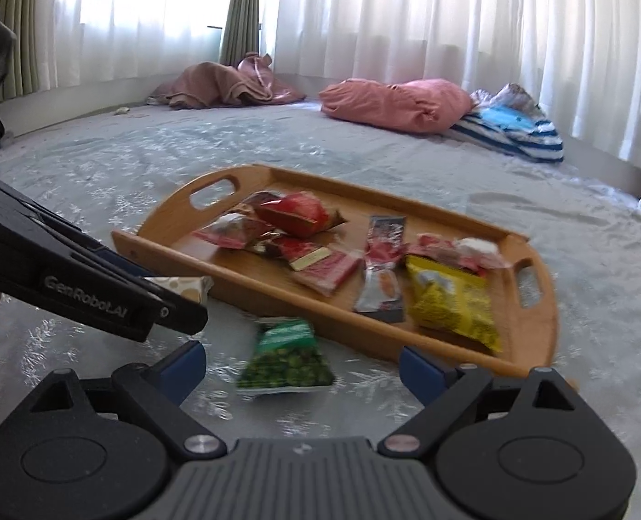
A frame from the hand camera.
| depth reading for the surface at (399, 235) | 31.0 cm. |
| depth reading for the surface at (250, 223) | 29.1 cm. |
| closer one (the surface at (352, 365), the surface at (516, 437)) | The surface at (516, 437). |
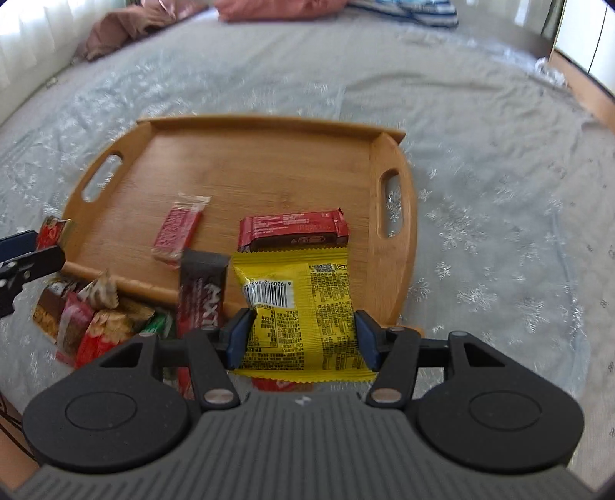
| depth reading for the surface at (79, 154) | 33.8 cm. |
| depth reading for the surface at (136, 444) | 3.6 cm. |
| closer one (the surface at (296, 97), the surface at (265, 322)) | The surface at (265, 322). |
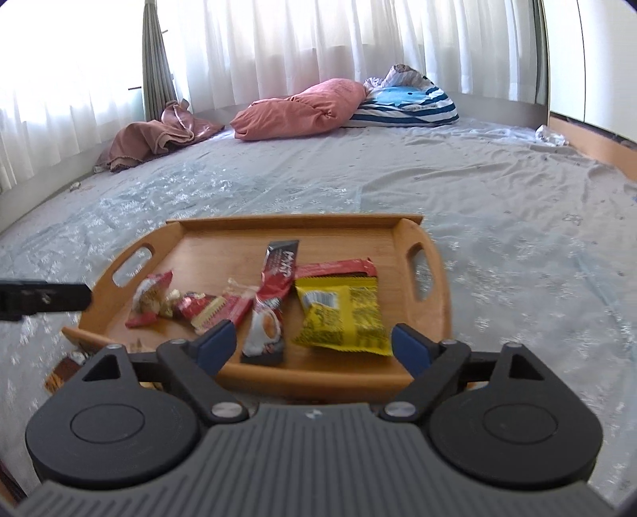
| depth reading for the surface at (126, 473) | 3.2 cm. |
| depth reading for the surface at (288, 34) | 129.7 cm. |
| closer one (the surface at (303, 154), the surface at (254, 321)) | The surface at (254, 321). |
